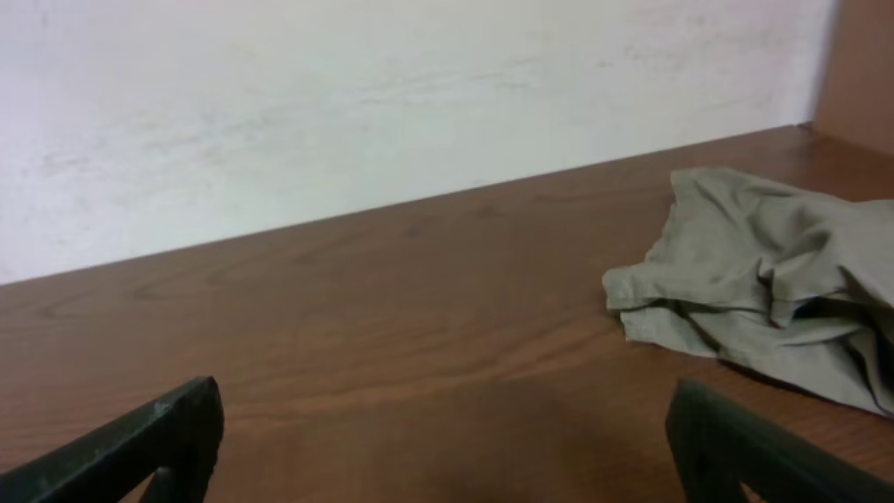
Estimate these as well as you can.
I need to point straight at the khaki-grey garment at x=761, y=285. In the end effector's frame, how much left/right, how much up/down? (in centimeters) right: 19.3 centimeters, then down: 6.2 centimeters
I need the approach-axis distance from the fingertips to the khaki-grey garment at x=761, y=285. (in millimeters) approx. 169 millimeters
